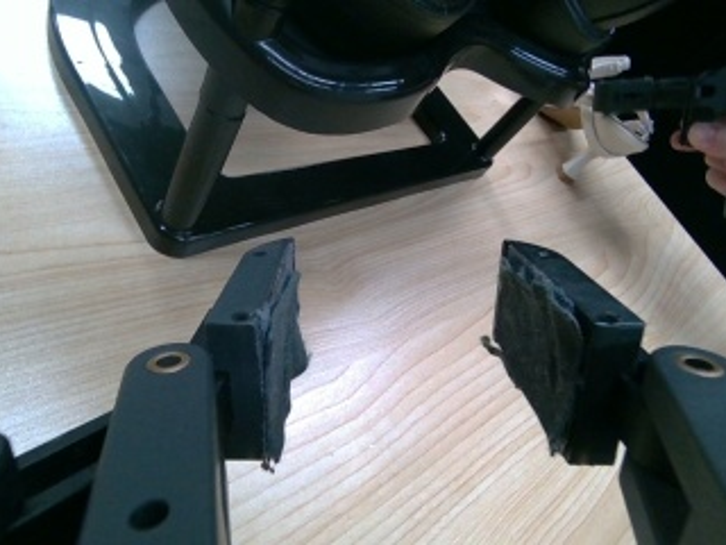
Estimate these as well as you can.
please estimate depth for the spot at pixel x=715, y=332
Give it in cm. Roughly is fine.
45
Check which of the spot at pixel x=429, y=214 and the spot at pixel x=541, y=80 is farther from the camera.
spot at pixel x=429, y=214
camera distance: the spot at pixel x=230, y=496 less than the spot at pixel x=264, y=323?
Nope.
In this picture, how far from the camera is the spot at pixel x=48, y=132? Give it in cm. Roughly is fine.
21
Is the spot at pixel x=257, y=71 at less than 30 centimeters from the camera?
Yep.
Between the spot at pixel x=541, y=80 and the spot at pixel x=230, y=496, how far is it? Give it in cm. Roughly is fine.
24
